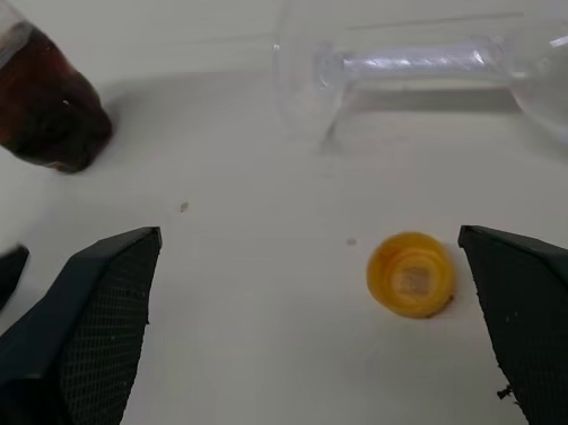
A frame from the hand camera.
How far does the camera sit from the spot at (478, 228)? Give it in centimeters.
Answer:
10 cm
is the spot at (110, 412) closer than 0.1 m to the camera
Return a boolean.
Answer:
true
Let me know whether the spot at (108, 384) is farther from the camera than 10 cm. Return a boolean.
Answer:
false
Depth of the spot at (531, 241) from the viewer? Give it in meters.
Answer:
0.09 m
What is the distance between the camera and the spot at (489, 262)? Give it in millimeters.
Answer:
93 mm
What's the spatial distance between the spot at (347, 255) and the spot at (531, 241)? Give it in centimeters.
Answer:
11 cm
